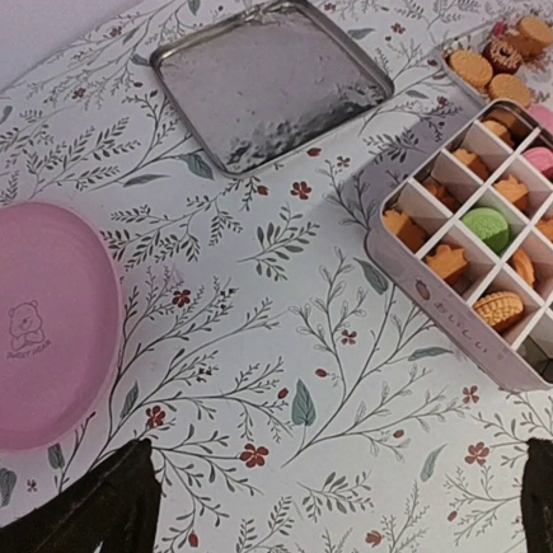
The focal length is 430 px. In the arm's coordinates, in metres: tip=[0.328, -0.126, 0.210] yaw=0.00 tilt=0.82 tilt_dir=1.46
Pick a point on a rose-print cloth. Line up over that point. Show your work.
Rose-print cloth: at (320, 427)
Where the gripper would land: (306, 430)
Gap right in the picture ≈ 0.010 m
Gap up in the picture ≈ 0.002 m
Picture right, in the arm's axes = (cos(yaw), sin(yaw)) = (cos(0.00), sin(0.00)) = (1.000, 0.000)
Picture up, in the arm's axes = (-sin(yaw), cos(yaw)) = (0.000, 1.000)
Move = gap right · picture right + gap up · picture up = 0.010 · (1.000, 0.000) + 0.002 · (0.000, 1.000) = (0.010, 0.002) m
New position = tip + move = (0.328, -0.126) + (0.010, 0.002) = (0.338, -0.124) m
Distance to move = √(0.010² + 0.002²) = 0.010 m
Lined up to begin with (within 0.02 m)? 0.010 < 0.02, so yes
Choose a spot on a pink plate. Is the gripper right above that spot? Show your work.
Pink plate: at (27, 287)
Where the gripper would land: (306, 430)
Gap right in the picture ≈ -0.231 m
Gap up in the picture ≈ 0.091 m
Picture right, in the arm's axes = (cos(yaw), sin(yaw)) = (cos(0.00), sin(0.00)) = (1.000, 0.000)
Picture up, in the arm's axes = (-sin(yaw), cos(yaw)) = (0.000, 1.000)
Move = gap right · picture right + gap up · picture up = -0.231 · (1.000, 0.000) + 0.091 · (0.000, 1.000) = (-0.231, 0.091) m
New position = tip + move = (0.328, -0.126) + (-0.231, 0.091) = (0.097, -0.035) m
Distance to move = √((-0.231)² + 0.091²) = 0.248 m
Lined up (within 0.02 m)? 0.248 ≥ 0.02, so no
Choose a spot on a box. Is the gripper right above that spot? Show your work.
Box: at (547, 333)
Where the gripper would land: (306, 430)
Gap right in the picture ≈ 0.174 m
Gap up in the picture ≈ 0.062 m
Picture right, in the arm's axes = (cos(yaw), sin(yaw)) = (cos(0.00), sin(0.00)) = (1.000, 0.000)
Picture up, in the arm's axes = (-sin(yaw), cos(yaw)) = (0.000, 1.000)
Move = gap right · picture right + gap up · picture up = 0.174 · (1.000, 0.000) + 0.062 · (0.000, 1.000) = (0.174, 0.062) m
New position = tip + move = (0.328, -0.126) + (0.174, 0.062) = (0.502, -0.064) m
Distance to move = √(0.174² + 0.062²) = 0.185 m
Lined up (within 0.02 m)? 0.185 ≥ 0.02, so no
